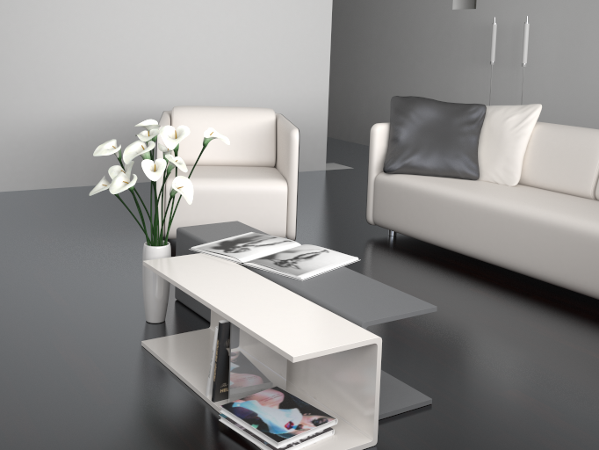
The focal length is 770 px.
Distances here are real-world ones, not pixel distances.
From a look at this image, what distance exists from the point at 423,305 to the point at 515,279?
1.55m

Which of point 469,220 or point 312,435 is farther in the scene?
point 469,220

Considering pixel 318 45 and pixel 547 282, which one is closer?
pixel 547 282

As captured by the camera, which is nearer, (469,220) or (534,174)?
(469,220)

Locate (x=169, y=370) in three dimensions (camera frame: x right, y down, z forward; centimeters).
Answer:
(-44, 48, 270)

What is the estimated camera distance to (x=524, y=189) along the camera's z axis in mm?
4208

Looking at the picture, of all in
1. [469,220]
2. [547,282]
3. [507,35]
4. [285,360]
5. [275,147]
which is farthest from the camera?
[507,35]

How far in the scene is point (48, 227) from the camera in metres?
4.51

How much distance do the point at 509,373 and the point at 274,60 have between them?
4.12 metres

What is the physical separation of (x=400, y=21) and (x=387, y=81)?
2.15ft

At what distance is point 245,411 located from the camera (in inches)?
91.8

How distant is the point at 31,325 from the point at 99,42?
3069 millimetres

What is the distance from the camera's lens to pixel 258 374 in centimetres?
247

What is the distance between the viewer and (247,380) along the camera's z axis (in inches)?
96.6

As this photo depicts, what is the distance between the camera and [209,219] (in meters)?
4.10

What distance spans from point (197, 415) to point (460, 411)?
0.81 metres

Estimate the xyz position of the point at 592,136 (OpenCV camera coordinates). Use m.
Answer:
(1.54, -0.47, 4.09)

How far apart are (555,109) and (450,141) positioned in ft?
7.85

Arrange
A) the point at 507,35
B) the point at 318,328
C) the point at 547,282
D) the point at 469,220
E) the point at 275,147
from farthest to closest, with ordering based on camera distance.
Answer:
the point at 507,35, the point at 275,147, the point at 469,220, the point at 547,282, the point at 318,328

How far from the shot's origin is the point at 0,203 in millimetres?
5064

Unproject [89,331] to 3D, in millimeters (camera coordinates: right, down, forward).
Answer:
(-798, 399, 2997)

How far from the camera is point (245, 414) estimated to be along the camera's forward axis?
2.32 meters

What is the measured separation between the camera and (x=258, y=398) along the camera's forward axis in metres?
2.42
